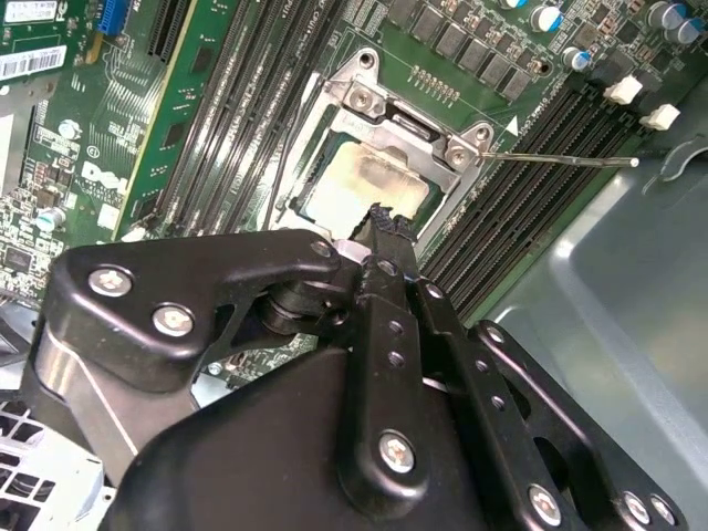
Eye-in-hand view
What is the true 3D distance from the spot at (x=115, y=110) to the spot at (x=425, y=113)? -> 12.5 centimetres
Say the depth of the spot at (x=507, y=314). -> The depth is 22.1 centimetres.
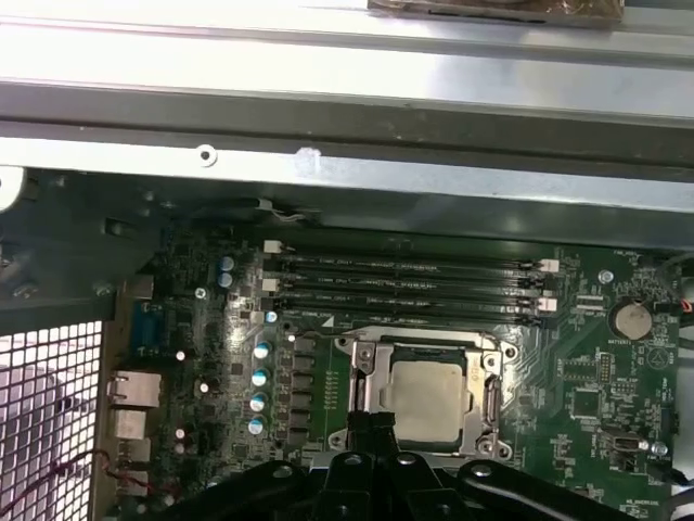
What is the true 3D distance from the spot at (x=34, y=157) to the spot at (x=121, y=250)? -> 7.9 centimetres
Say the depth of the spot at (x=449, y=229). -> The depth is 22.3 centimetres.
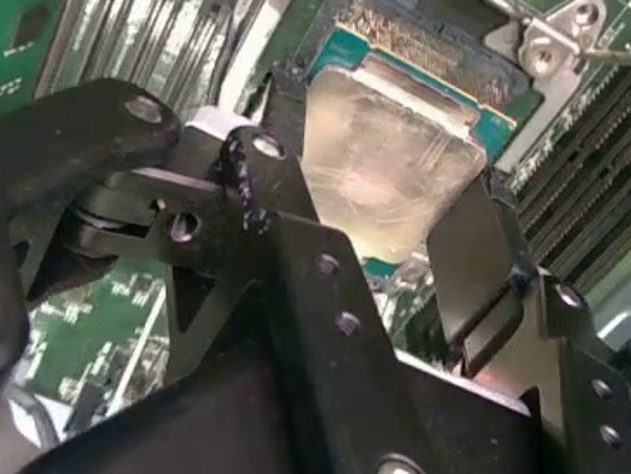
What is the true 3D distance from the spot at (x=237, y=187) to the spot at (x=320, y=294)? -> 2.8 centimetres
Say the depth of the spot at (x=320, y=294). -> The depth is 8.1 centimetres.
